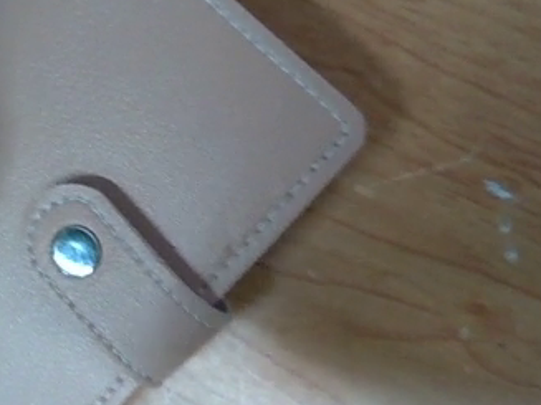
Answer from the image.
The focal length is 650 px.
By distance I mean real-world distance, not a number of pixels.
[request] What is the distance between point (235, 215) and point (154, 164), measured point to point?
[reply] Roughly 0.7 inches.
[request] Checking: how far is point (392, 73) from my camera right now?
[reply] Roughly 5.0 inches.
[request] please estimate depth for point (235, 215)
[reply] Approximately 4.6 inches.
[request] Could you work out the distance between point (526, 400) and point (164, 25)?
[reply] approx 3.8 inches
